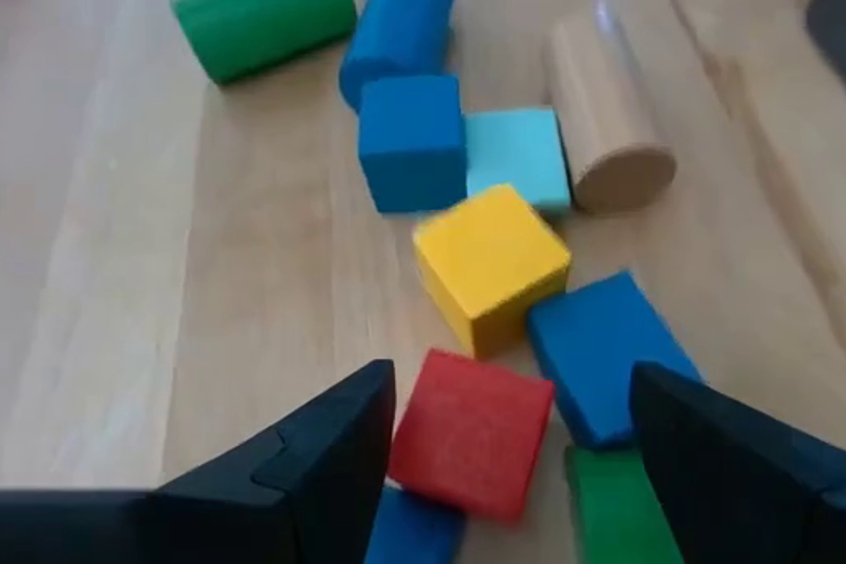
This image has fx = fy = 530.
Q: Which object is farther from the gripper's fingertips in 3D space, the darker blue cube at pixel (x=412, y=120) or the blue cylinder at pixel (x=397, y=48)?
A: The blue cylinder.
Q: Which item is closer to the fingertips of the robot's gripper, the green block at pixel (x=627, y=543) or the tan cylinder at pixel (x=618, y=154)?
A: The green block.
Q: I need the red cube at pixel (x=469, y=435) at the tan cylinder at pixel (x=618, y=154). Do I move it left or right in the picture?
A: Right.
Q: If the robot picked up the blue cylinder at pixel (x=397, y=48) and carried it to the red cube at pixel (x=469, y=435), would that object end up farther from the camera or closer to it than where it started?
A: Closer.
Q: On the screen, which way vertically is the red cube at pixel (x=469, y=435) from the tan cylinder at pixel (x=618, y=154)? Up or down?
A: Down.
